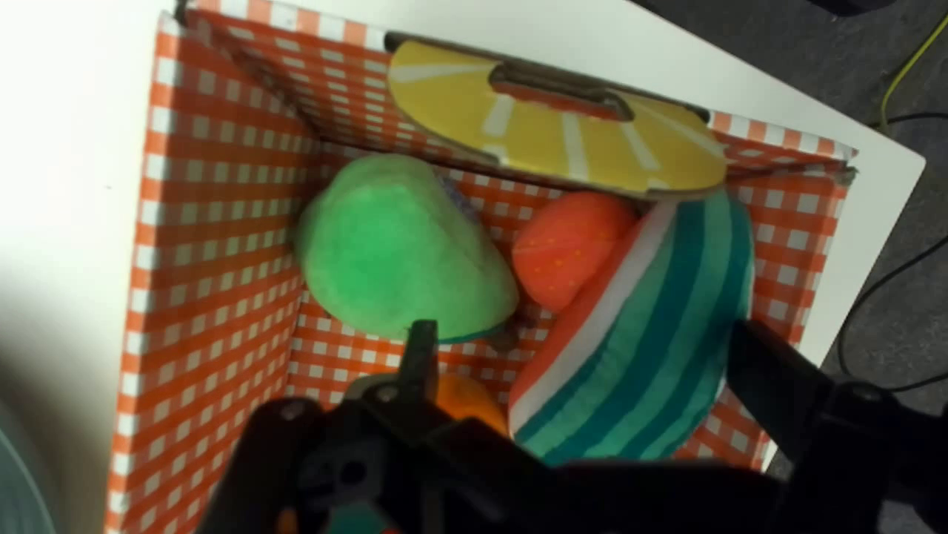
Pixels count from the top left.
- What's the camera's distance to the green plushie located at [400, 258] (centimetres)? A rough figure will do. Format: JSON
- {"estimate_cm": 17}
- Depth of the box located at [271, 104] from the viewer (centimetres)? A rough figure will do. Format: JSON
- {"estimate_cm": 16}
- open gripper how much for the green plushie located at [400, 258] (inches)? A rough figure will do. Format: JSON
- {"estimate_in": 3}
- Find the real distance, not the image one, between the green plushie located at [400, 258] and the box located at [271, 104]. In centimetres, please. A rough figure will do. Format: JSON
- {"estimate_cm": 6}
